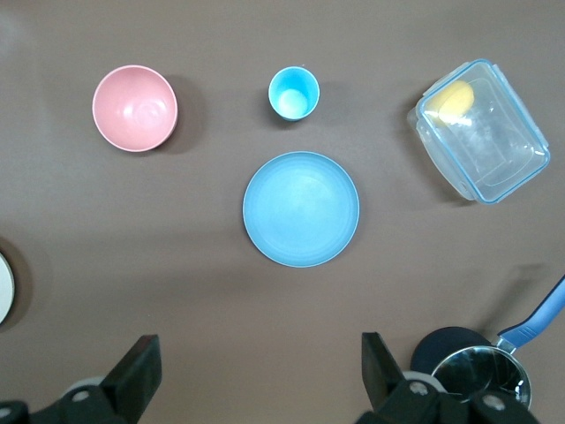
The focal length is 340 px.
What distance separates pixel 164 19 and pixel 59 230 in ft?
1.351

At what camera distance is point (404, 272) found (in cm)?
61.5

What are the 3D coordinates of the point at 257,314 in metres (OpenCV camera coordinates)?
(-0.050, 0.185, 0.622)

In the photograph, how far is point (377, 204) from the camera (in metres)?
0.604

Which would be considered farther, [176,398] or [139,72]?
[176,398]

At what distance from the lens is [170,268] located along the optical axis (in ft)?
2.016

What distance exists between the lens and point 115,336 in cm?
62.8

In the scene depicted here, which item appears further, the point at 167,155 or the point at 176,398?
the point at 176,398

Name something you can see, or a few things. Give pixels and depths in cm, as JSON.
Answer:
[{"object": "blue plate", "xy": [300, 209], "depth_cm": 60.1}]

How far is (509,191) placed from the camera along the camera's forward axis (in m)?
0.512

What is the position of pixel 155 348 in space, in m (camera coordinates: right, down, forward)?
(-0.055, 0.057, 0.144)

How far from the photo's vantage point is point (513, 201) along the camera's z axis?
23.63 inches

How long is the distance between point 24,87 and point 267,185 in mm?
452

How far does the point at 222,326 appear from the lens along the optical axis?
62.4 cm

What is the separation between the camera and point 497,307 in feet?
2.033

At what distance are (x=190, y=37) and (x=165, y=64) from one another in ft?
0.201

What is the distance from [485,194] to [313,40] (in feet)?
1.226
